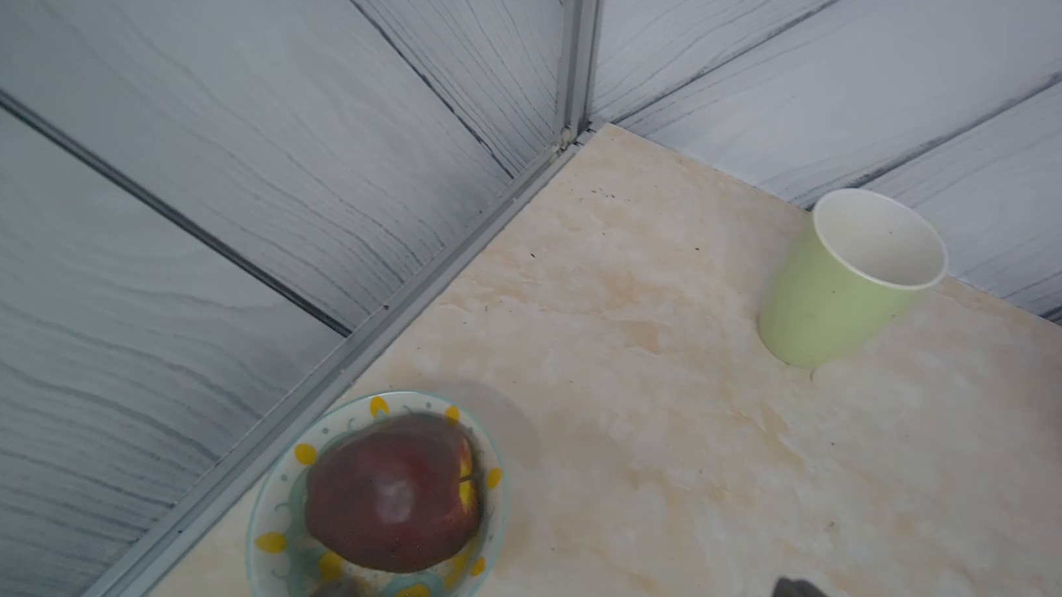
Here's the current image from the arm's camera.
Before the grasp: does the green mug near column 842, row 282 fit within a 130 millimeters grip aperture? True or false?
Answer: true
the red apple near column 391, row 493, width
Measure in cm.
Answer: Just about 7.7 centimeters.
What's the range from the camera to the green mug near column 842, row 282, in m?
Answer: Maybe 0.251 meters.
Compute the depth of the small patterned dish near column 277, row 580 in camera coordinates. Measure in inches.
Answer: That's 7.7 inches.
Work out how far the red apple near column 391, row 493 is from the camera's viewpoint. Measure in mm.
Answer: 194 millimeters.
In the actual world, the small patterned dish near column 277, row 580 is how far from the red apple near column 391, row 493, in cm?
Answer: About 6.5 centimeters.
